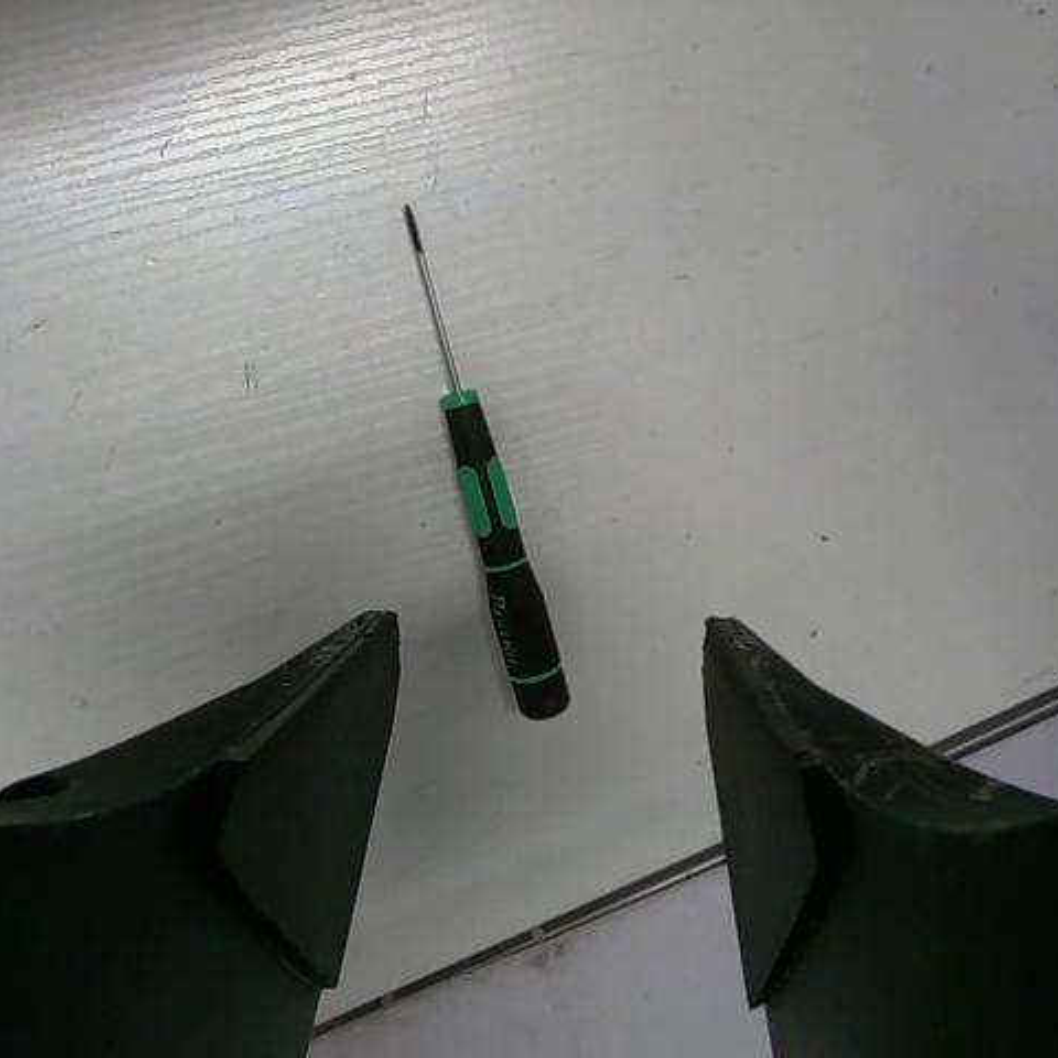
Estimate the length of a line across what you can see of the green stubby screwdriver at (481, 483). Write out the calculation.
Real size ≈ 14.7 cm
Endpoints: (403, 209), (549, 717)
Apparent size = √((549 − 403)² + (717 − 209)²) = 529 px
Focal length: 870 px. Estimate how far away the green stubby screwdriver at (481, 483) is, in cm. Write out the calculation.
Distance = focal length × real size ÷ apparent size = 870 × 14.7 ÷ 529 = 24.2 cm
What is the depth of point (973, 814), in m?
0.066
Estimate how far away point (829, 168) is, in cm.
26.0
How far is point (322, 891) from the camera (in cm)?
10.9
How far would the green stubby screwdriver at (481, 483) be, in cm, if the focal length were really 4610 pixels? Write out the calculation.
Distance = focal length × real size ÷ apparent size = 4610 × 14.7 ÷ 529 = 128.1 cm
